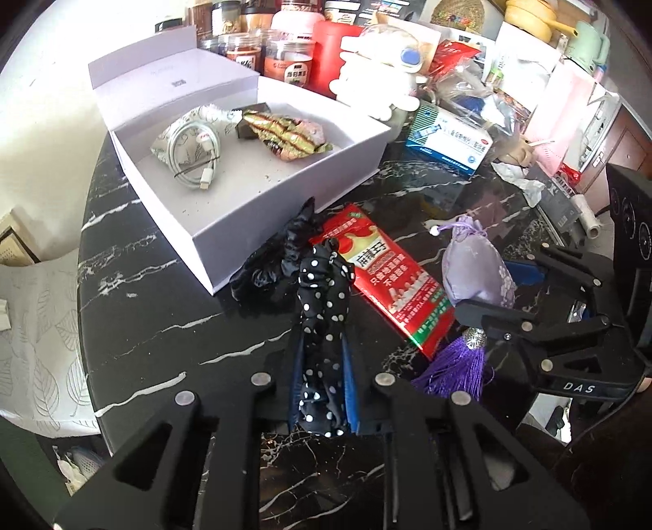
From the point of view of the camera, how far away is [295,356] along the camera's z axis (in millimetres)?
94

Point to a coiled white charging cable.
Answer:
[191,153]

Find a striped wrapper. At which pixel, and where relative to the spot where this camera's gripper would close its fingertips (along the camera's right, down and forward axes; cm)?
(289, 137), offset (-3.2, -15.8, 9.3)

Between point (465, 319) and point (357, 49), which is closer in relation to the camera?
point (465, 319)

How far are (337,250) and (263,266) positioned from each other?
2.29 inches

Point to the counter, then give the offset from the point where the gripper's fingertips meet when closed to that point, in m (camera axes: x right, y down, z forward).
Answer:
[134,261], offset (-0.159, -0.036, 0.039)

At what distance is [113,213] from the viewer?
191 mm

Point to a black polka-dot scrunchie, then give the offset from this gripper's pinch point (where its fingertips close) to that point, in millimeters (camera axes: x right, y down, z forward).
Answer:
(324, 318), offset (1, -8, -12)

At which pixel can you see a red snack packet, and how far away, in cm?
(382, 281), 18.5 cm

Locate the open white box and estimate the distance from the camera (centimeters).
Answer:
[285, 192], 16.4 centimeters

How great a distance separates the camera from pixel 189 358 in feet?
0.462

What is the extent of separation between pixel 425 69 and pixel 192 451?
554 mm

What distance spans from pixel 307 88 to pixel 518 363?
1.744 feet

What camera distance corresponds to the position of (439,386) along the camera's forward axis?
0.138 meters

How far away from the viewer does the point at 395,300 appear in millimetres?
178

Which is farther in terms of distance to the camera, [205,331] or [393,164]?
[393,164]

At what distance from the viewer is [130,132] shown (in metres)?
0.198

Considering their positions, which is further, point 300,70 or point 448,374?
point 300,70

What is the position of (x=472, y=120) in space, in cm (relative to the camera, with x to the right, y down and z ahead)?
(24.0, -22.7, 30.1)

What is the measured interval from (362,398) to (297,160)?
0.248 meters

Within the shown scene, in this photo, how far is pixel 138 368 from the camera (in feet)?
0.418

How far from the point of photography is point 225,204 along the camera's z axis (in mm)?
212

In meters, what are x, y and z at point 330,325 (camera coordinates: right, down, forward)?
(0.004, 0.030, 0.117)
